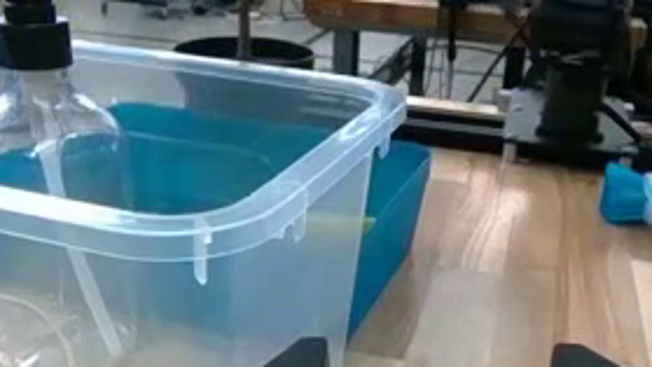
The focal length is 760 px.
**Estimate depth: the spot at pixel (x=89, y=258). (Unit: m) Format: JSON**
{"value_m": 0.219}

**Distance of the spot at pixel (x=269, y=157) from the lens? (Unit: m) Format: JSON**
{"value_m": 0.386}

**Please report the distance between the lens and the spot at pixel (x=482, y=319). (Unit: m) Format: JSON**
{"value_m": 0.419}

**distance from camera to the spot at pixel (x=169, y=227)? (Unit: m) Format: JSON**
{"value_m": 0.203}

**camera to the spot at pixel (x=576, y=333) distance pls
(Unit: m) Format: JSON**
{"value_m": 0.406}

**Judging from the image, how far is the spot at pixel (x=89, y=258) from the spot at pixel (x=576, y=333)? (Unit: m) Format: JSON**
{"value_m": 0.285}

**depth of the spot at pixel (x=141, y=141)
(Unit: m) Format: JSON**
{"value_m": 0.402}

